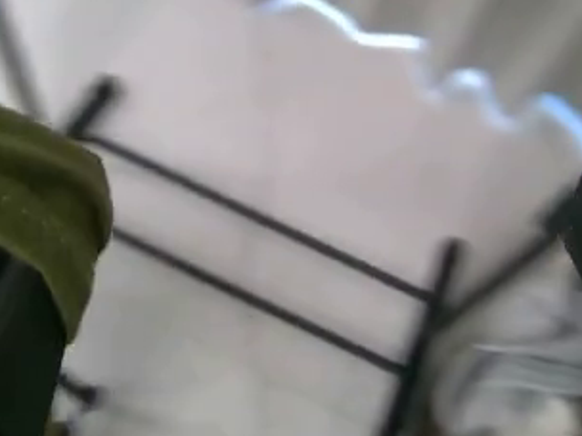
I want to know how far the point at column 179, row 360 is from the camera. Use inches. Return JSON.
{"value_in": 39.2}
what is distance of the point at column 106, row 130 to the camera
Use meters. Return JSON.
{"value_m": 1.154}
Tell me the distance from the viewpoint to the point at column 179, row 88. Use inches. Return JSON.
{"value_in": 47.9}
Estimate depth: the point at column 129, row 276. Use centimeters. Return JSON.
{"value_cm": 104.0}
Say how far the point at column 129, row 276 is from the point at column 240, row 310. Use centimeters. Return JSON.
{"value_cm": 19.5}
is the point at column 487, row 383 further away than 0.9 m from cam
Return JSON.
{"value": false}
